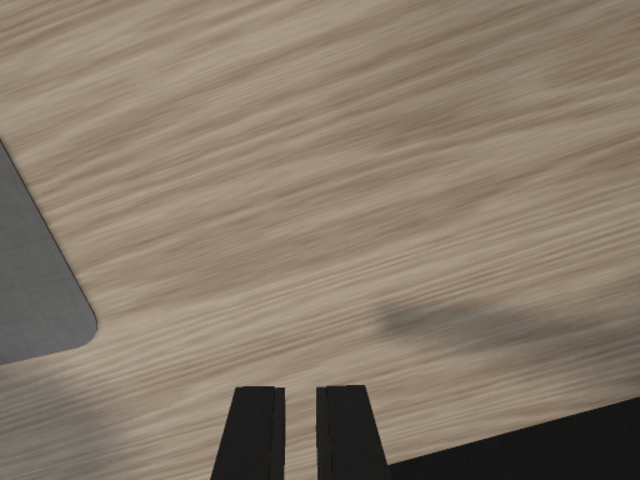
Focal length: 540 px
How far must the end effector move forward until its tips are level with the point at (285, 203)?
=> ~0.044 metres
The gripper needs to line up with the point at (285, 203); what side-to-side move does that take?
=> 0.004 metres left
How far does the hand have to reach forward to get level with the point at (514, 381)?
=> ~0.049 metres
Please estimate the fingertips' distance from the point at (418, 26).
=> ~0.099 metres
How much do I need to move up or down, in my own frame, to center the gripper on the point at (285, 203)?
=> 0.037 metres up
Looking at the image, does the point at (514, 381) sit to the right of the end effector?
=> Yep
